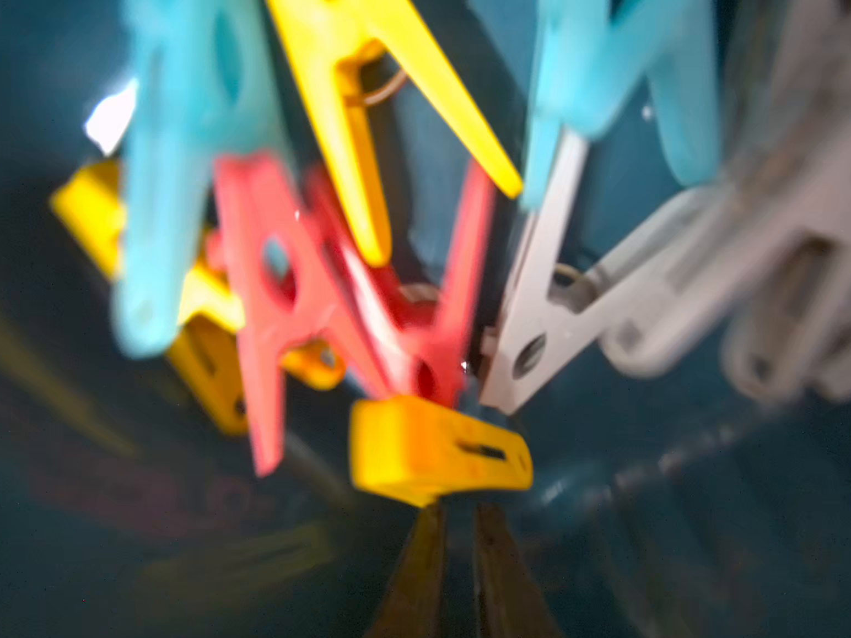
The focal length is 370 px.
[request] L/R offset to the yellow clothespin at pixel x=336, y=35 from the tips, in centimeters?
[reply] Looks like 2.3 centimeters to the left.
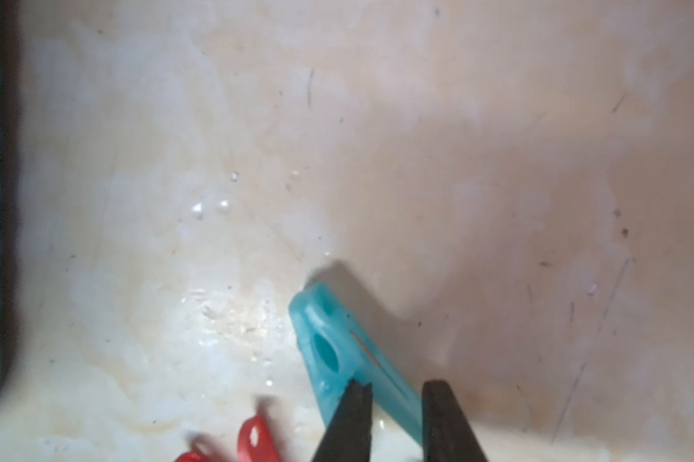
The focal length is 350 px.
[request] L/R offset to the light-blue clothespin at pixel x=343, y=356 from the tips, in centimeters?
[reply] Looks like 1.8 centimeters to the left.
